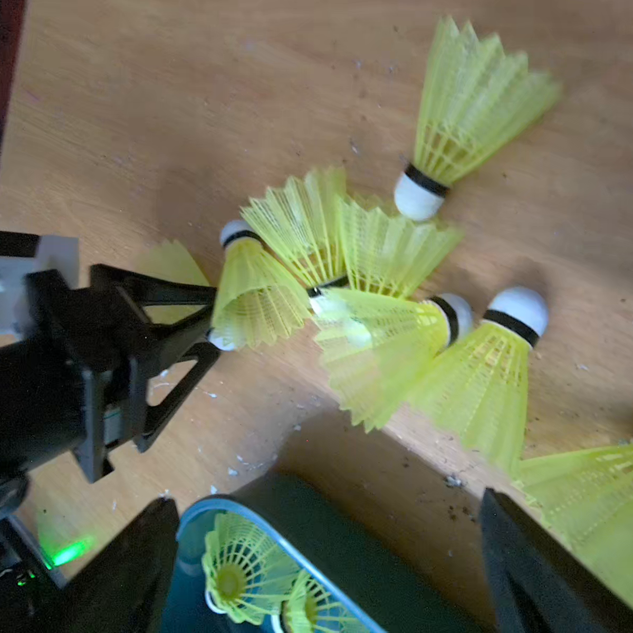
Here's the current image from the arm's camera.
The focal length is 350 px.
**Question:** how should the end effector move to reach the neon yellow-green shuttlecock at (294,218), relative to itself
I need it in millimetres.
**Answer:** 13 mm to the left, 45 mm up, 132 mm forward

